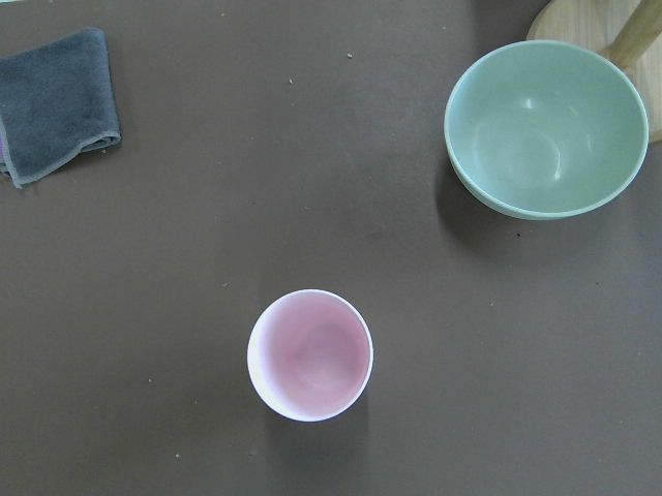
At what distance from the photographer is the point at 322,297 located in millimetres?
299

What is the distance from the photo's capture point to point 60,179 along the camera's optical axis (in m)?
0.429

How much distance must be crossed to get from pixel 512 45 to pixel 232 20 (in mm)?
255

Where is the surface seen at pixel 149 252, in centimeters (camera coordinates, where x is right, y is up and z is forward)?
(-15.4, -0.5, 40.2)

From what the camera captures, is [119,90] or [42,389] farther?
[119,90]

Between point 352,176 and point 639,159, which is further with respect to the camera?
point 352,176

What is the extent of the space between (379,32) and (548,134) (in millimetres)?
172

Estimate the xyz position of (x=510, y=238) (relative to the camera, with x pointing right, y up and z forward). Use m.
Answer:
(0.137, 0.006, 0.368)

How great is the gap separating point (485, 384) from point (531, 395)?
32 mm

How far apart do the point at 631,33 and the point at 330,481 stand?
1.286 feet

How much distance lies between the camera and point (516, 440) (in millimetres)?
334

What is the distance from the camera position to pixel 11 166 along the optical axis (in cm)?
42.7

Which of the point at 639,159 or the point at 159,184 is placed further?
the point at 159,184

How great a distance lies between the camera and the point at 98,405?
377 millimetres

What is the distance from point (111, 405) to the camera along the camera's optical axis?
0.375 m

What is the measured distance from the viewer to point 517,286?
35.9 centimetres

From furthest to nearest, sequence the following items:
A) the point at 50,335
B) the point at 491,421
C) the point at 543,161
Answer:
the point at 50,335 → the point at 543,161 → the point at 491,421

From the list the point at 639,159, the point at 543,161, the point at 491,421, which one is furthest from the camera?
the point at 543,161

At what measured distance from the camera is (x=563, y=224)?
366mm

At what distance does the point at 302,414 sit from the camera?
11.12 inches

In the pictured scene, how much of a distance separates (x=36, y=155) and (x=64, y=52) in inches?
4.07

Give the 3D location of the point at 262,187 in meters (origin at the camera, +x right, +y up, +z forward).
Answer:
(-0.059, 0.050, 0.404)

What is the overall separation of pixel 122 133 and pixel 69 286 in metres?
0.143
